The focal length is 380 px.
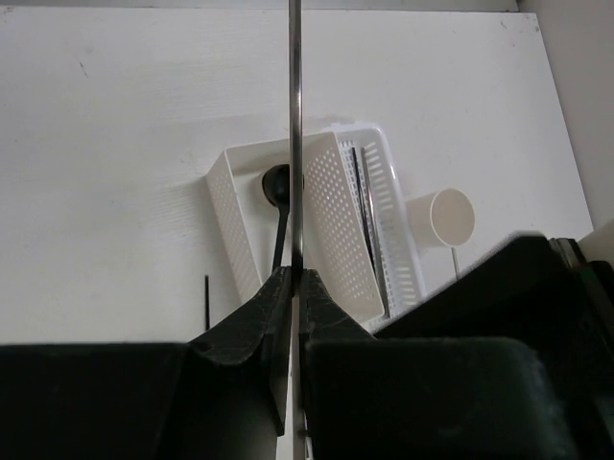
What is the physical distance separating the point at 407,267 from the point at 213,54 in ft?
1.19

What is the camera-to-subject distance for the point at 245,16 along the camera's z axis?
46.9cm

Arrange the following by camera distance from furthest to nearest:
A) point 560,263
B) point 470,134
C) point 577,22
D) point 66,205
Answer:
point 577,22
point 470,134
point 66,205
point 560,263

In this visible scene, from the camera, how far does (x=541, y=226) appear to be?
0.67 metres

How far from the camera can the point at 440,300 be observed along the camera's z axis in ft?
0.49

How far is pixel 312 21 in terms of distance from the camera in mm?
510

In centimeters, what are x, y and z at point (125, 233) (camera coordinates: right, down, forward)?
(-19.1, -0.2, 38.7)

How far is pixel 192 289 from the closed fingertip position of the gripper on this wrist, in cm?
29.1

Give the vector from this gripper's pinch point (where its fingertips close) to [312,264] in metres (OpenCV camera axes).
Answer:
(0.009, 0.019, 0.314)

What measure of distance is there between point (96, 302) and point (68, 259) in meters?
0.05

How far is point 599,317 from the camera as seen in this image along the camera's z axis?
113 mm

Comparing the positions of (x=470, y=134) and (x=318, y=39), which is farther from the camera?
(x=470, y=134)

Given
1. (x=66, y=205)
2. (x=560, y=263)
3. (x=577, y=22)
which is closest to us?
(x=560, y=263)

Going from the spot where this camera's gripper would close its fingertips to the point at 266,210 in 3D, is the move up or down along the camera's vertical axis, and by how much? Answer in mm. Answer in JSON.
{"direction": "up", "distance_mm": 46}

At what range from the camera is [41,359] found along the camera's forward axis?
0.03 m

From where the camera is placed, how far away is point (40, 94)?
1.207 ft

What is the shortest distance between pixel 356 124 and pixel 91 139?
30.4 centimetres

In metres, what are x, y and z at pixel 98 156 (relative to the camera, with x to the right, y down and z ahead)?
(-0.218, -0.081, 0.384)

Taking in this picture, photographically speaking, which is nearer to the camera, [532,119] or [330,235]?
[330,235]

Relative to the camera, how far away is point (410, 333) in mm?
155

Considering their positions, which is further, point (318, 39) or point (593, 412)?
point (318, 39)

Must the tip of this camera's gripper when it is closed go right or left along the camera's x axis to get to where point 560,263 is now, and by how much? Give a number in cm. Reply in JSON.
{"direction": "right", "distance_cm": 9.0}

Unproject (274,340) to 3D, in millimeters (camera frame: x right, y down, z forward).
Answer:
(-8, 23, 82)

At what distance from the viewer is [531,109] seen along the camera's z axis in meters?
0.69

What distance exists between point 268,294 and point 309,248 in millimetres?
353

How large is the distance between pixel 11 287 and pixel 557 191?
2.734 feet

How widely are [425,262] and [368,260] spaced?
0.629 feet
